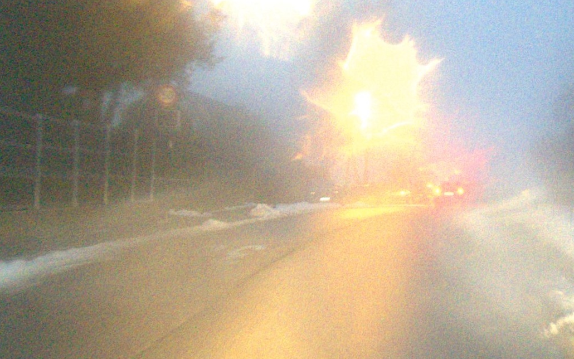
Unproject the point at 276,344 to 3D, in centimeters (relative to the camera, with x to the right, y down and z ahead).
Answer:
(-9, 137, 786)

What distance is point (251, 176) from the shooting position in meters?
46.9

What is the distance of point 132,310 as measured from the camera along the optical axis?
984cm

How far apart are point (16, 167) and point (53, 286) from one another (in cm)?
714

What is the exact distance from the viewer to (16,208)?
1808 centimetres

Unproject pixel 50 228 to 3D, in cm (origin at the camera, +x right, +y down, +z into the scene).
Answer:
(-484, 95, 1920)

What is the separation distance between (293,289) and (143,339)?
136 inches

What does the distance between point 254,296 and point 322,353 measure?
3.32 meters

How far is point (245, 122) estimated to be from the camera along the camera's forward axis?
47.0 meters

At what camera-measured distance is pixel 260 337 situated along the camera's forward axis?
26.9 ft

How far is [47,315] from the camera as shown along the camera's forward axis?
957cm

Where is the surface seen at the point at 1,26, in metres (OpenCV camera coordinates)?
(-7.44, -3.83, 24.49)

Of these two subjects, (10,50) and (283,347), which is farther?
(10,50)

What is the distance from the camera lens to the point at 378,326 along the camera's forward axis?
28.3 ft

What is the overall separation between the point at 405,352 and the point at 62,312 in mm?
4001

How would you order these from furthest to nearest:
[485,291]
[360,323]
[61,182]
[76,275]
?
[61,182] > [76,275] > [485,291] > [360,323]

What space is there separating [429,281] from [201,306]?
339cm

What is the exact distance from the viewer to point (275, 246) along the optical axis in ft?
60.1

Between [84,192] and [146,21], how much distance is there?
641 cm

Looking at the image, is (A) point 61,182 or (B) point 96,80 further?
(B) point 96,80

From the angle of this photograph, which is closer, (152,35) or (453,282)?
(453,282)

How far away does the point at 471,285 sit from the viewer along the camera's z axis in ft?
38.8

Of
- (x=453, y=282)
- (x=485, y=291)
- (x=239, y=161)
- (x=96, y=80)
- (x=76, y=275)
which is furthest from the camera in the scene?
(x=239, y=161)
